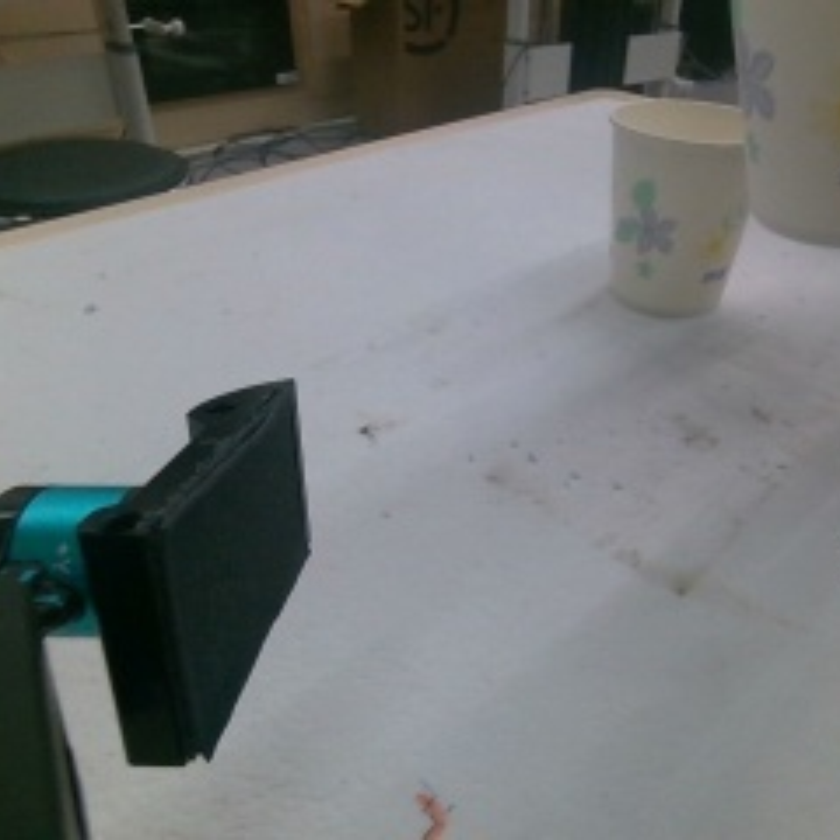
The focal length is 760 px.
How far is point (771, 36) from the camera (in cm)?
17.3
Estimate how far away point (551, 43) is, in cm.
224.7
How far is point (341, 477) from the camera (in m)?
0.248
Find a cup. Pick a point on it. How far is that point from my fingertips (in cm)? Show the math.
Where the fingertips would meet: at (576, 469), depth ≈ 11.4 cm
Cup: at (677, 194), depth ≈ 31.0 cm
Forward = object depth - fingertip depth = 31.0 - 11.4 = 19.6 cm
Right of the fingertips ≈ 5.8 cm
Down from the fingertips ≈ -9.9 cm
Straight-line distance = √(forward² + right² + down²) = √(19.6² + 5.8² + (-9.9)²) = 22.7 cm
